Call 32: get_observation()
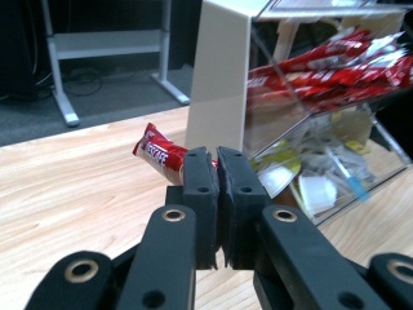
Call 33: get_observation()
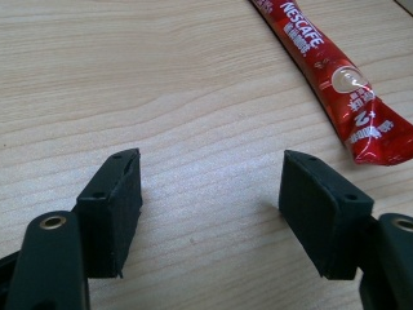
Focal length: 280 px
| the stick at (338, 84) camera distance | 13.6 cm |
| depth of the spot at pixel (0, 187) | 10.6 cm |
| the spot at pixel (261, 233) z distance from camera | 11.0 cm |
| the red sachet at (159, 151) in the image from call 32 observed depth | 15.8 cm |
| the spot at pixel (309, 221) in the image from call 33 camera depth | 8.0 cm |
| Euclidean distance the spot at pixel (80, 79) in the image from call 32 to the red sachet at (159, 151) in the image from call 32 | 209.8 cm |
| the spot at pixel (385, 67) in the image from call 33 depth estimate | 16.6 cm |
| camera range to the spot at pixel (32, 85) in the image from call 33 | 13.4 cm |
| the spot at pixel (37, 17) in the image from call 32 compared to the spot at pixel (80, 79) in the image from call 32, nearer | the spot at pixel (37, 17) in the image from call 32 |
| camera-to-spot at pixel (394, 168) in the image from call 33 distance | 13.2 cm |
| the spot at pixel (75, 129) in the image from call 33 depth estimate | 12.4 cm |
